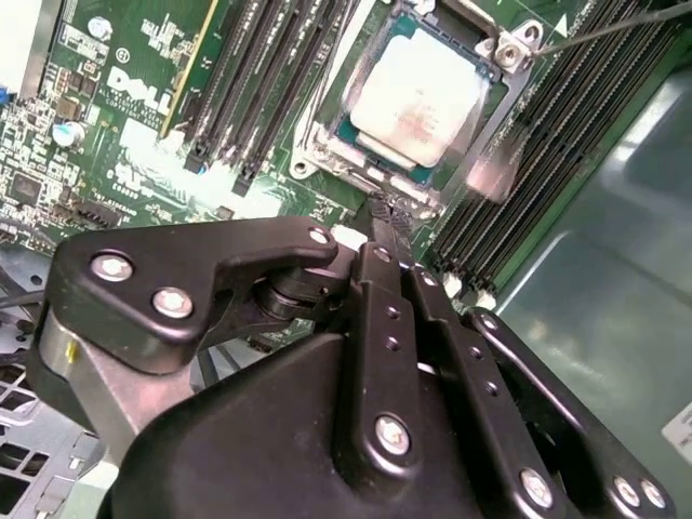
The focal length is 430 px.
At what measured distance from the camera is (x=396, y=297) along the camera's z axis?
0.330 ft

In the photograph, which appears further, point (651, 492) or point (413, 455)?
point (651, 492)

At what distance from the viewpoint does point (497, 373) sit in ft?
0.30

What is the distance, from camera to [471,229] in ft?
0.66

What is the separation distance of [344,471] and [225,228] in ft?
0.19

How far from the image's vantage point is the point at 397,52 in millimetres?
166

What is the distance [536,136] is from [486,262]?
0.06m

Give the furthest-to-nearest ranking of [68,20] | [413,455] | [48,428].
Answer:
[48,428] → [68,20] → [413,455]

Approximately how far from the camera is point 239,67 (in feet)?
0.55

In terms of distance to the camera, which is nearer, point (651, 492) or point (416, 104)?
point (651, 492)

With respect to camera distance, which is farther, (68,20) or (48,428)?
(48,428)

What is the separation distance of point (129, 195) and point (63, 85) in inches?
1.93

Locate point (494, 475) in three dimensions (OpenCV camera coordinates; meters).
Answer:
(0.023, 0.034, 0.066)

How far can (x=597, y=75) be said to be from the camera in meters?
0.18

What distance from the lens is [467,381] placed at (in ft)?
0.28

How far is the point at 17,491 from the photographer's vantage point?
173 mm

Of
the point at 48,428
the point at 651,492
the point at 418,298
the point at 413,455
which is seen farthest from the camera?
the point at 48,428

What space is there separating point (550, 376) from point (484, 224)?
4.17 inches

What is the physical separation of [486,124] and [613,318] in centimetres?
9.3

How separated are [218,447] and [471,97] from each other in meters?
0.16

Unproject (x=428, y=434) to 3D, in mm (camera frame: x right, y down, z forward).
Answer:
(15, 31, 76)

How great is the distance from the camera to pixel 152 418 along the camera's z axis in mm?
62

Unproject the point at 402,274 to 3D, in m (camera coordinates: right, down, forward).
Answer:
(0.018, 0.005, 0.131)
